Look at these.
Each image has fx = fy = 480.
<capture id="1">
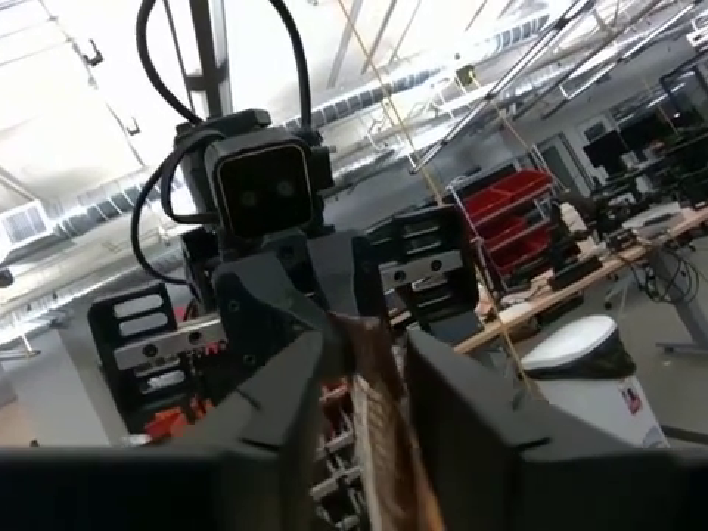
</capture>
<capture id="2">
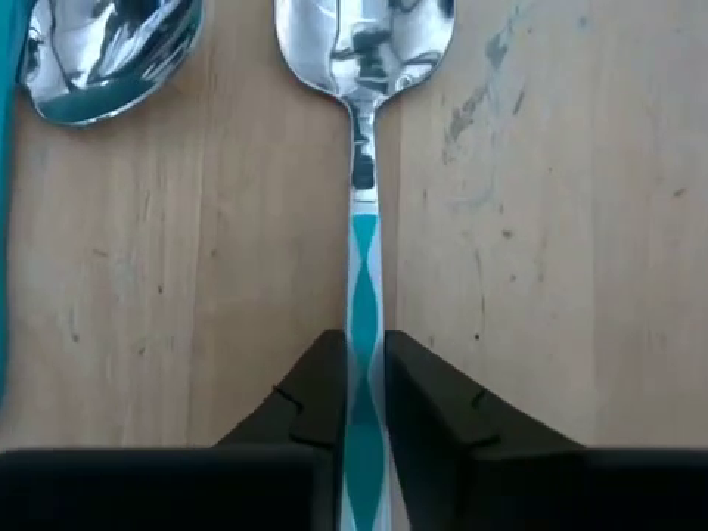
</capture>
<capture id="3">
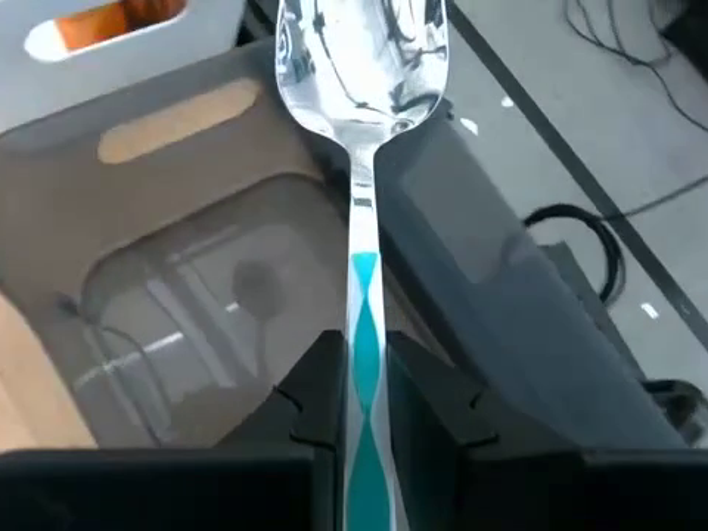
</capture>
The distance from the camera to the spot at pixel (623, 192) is 1.51 m.
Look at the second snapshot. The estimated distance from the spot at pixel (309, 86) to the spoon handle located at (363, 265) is 0.04 m.
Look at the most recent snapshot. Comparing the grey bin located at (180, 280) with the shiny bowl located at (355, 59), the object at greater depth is the grey bin.
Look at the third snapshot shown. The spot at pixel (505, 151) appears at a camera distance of 1.43 m.
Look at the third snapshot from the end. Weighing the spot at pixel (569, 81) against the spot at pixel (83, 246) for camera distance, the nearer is the spot at pixel (83, 246).
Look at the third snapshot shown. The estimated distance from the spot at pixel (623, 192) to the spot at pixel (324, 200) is 1.54 m.
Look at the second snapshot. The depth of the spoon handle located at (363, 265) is 0.11 m.
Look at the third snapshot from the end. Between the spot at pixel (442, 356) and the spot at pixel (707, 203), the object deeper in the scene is the spot at pixel (707, 203).
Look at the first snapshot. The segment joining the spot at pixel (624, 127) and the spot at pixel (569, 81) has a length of 0.75 m.
